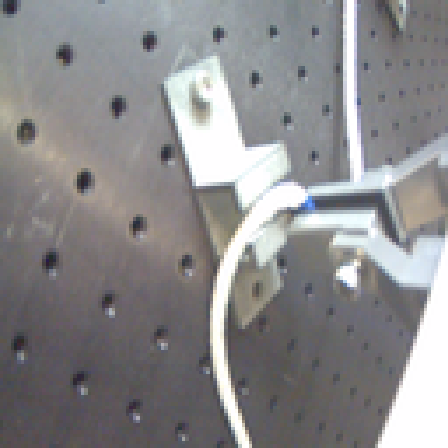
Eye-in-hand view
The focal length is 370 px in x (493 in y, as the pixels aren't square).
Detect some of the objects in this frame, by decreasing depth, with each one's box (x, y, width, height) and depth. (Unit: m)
- white cable: [343, 0, 21, 182], 0.205 m
- silver bolt: [192, 70, 22, 38], 0.141 m
- silver metal bracket: [164, 56, 126, 273], 0.132 m

